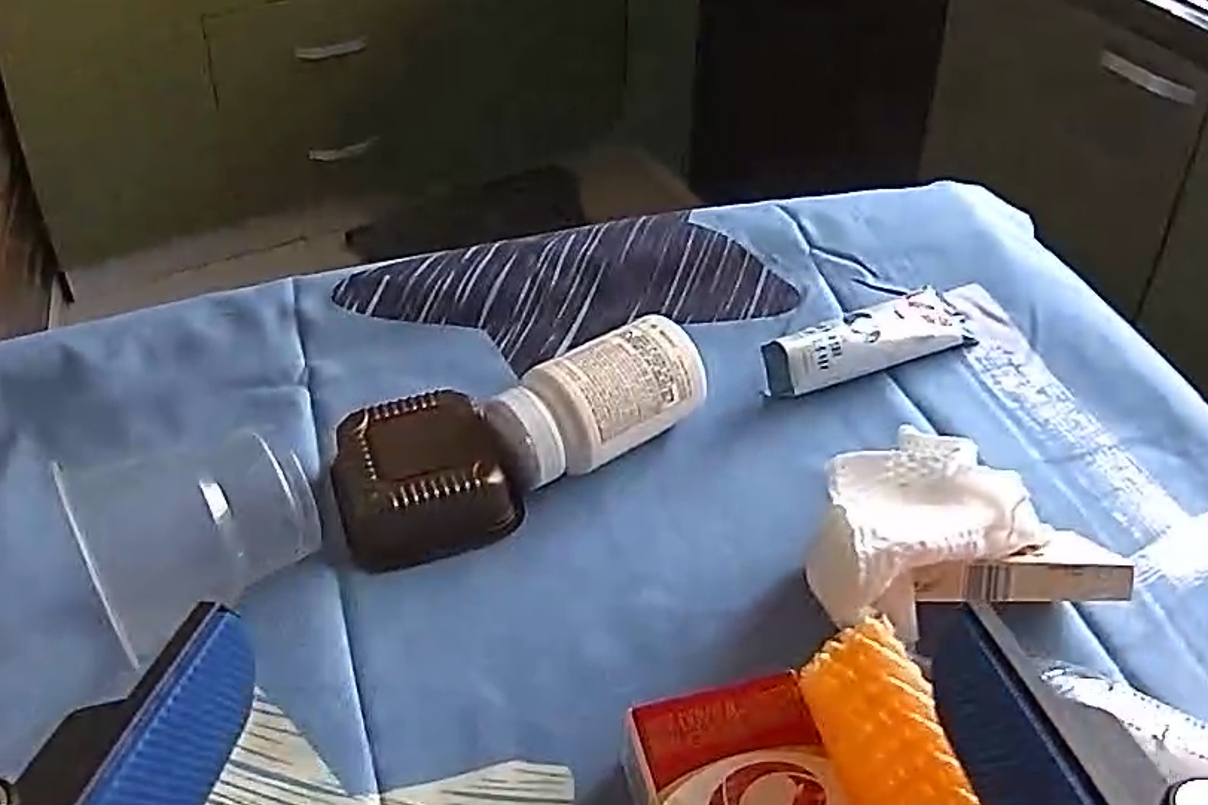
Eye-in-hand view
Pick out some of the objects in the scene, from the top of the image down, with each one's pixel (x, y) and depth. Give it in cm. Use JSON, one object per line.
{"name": "white toothpaste tube", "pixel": [896, 331], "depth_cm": 41.4}
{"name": "white pill bottle", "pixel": [580, 409], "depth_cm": 34.5}
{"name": "dark brown plastic container", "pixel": [415, 479], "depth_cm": 33.3}
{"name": "crumpled white tissue", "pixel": [929, 500], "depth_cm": 28.0}
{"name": "clear plastic cup", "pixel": [158, 534], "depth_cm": 27.4}
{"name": "small cardboard box", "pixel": [1070, 566], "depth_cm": 27.8}

